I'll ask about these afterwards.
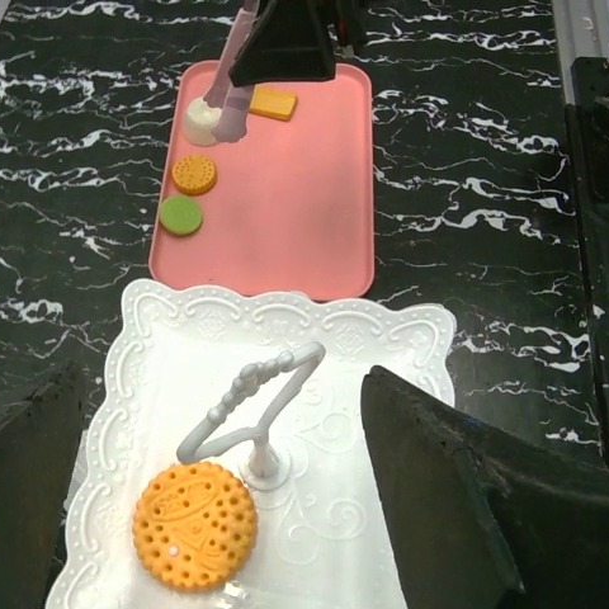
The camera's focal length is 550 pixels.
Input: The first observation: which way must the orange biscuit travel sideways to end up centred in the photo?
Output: right
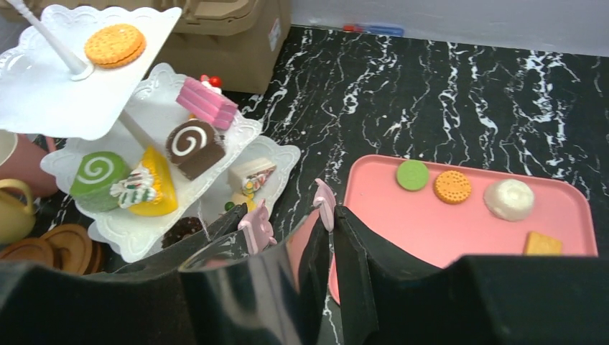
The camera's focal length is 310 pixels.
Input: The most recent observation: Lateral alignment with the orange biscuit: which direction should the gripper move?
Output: right
